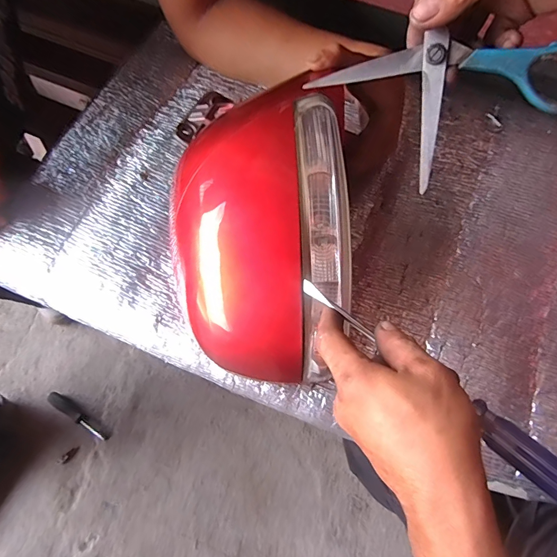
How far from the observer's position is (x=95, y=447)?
77.2cm

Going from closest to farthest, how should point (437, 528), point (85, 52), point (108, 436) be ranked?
point (437, 528)
point (85, 52)
point (108, 436)

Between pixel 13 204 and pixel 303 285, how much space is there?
0.345 m

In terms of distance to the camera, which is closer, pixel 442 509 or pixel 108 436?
pixel 442 509

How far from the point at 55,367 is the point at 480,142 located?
87.8 centimetres

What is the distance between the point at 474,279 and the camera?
39.3 centimetres

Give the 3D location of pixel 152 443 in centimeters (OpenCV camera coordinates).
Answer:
(-24.4, 32.4, 76.5)

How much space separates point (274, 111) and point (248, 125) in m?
0.025

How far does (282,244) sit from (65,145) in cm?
32.4

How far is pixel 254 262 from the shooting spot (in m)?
0.326

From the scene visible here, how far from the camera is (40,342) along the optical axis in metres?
0.885

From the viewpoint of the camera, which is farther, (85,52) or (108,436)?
(108,436)

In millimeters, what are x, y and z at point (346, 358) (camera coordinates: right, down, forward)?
(43, 51, 245)

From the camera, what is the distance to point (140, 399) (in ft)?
2.615

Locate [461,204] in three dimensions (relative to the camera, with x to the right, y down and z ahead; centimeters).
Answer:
(20.2, -8.0, 43.4)

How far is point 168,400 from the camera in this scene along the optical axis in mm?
792

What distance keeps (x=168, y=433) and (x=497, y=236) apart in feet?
2.198

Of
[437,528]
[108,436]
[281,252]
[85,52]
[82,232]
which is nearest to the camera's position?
[437,528]

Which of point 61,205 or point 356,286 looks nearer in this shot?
point 356,286

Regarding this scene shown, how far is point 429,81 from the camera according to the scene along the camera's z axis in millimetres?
290

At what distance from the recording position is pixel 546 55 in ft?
0.877

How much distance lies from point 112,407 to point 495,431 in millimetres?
750

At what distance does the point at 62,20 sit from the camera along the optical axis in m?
0.647
